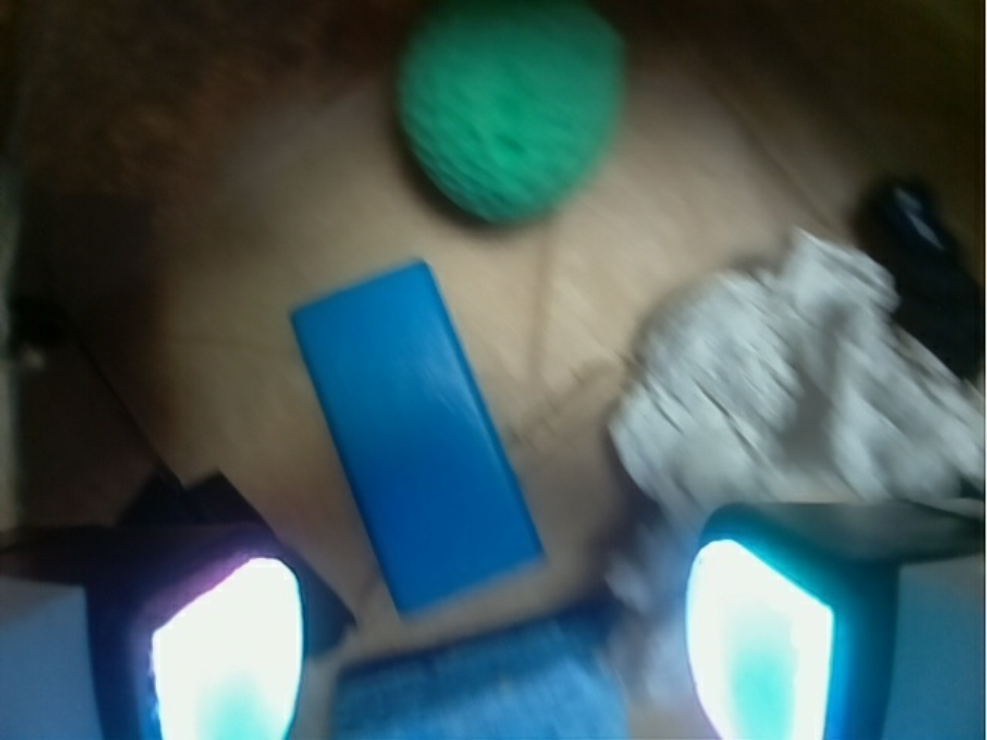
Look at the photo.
the blue block at (448, 520) overall length ... 0.058 meters
viewer distance to the blue block at (448, 520) ... 0.092 meters
the blue block at (448, 520) width ... 0.027 meters
